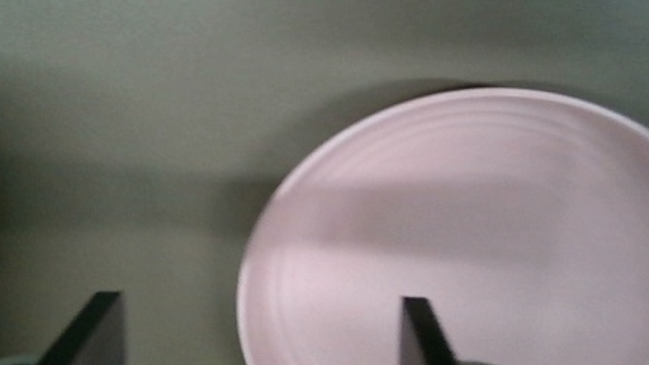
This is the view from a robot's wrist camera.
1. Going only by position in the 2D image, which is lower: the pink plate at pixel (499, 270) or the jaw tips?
the jaw tips
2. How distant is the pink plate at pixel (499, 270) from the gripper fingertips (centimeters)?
about 13.2 centimeters
